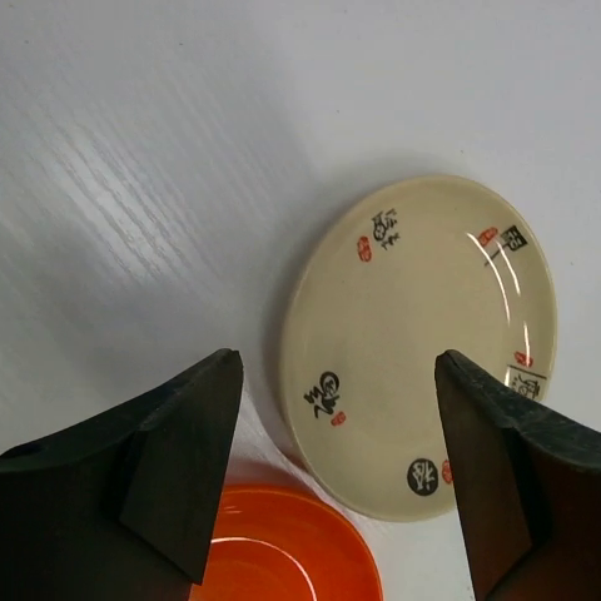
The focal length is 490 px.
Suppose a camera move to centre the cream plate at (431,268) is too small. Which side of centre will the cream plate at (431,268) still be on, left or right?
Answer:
Right
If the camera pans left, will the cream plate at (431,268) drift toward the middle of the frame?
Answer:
No
